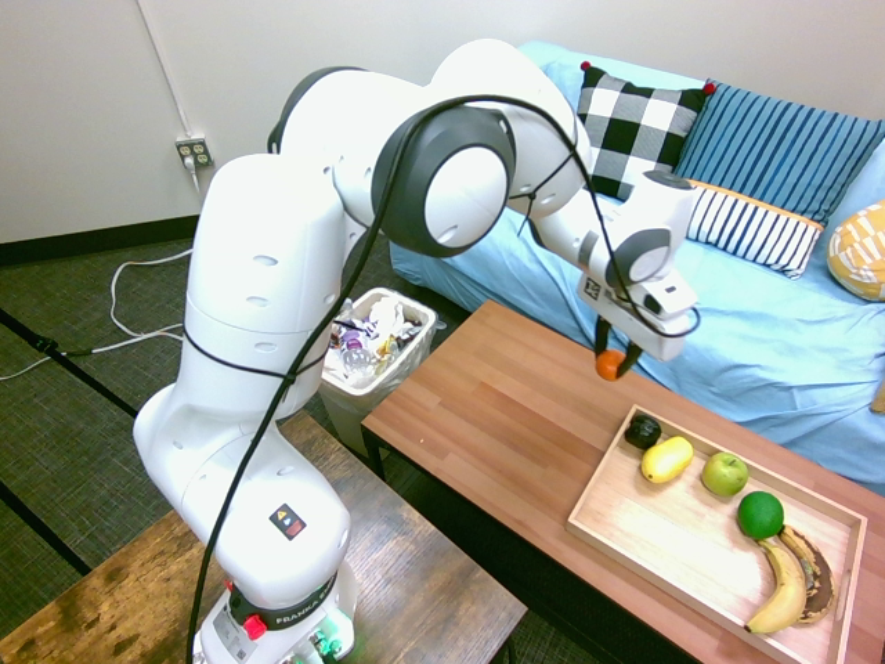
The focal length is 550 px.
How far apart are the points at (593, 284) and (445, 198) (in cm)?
59.3
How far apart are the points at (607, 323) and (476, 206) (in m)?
0.595
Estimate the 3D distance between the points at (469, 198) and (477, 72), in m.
0.133
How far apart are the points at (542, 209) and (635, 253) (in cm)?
20.6
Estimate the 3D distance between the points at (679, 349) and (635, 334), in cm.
6.7
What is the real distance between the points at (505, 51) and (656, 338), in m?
0.514
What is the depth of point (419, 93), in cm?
39.6
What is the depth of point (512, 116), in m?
0.437
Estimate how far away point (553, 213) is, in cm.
54.6
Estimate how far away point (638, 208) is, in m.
0.700
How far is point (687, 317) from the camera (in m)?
0.792
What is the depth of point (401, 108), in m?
0.380
